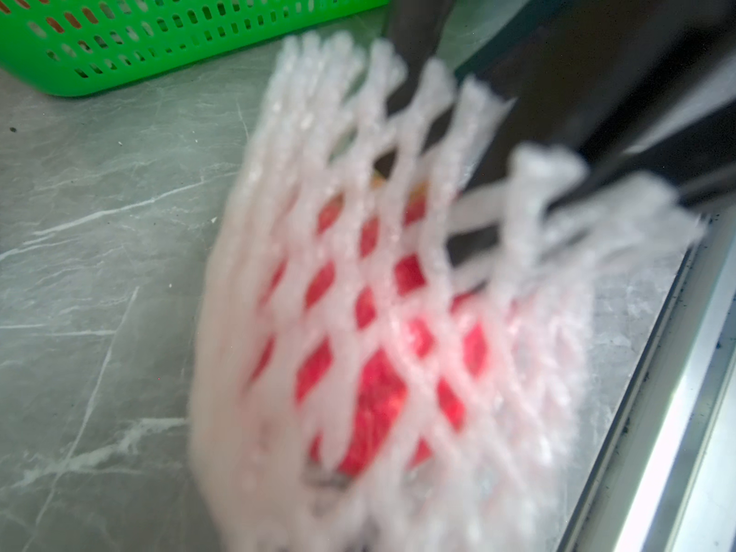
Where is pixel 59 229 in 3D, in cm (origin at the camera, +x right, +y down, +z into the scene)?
(-15.3, -2.2, 14.3)

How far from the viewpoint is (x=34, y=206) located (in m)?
0.145

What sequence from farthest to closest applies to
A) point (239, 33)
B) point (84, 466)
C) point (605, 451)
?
point (239, 33), point (605, 451), point (84, 466)

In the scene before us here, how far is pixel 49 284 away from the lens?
0.447 feet

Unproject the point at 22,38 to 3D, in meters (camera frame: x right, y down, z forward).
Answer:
(-0.147, -0.095, 0.121)

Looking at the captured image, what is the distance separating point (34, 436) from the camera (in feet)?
0.395

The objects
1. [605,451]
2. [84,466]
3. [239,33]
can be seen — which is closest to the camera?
[84,466]

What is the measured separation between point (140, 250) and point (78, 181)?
0.171ft

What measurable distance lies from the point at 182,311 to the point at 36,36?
12.6 centimetres

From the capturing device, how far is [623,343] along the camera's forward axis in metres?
0.155

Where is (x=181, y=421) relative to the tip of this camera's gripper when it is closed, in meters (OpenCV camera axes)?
(-0.074, 0.009, 0.032)

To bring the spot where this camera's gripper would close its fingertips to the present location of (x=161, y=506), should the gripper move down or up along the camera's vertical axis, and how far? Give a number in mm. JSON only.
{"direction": "down", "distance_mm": 37}

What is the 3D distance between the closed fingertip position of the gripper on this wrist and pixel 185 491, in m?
0.079

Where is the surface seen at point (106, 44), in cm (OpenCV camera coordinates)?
(-12.6, -10.4, 13.9)

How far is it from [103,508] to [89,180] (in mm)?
143

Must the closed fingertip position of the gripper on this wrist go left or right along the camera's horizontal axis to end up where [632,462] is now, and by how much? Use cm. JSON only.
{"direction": "right", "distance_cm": 12.1}

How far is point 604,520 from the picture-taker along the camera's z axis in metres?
0.137

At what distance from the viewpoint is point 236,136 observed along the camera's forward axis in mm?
165

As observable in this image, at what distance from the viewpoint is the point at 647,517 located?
0.138 metres

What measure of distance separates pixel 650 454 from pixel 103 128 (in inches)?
12.11

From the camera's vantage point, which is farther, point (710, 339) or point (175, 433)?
point (710, 339)

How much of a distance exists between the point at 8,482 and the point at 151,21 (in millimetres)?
195

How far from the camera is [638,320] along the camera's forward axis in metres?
0.159

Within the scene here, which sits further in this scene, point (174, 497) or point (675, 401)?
point (675, 401)

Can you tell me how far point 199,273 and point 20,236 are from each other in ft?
0.297

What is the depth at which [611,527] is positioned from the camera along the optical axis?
13.6 centimetres

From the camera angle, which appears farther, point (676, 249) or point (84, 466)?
point (676, 249)
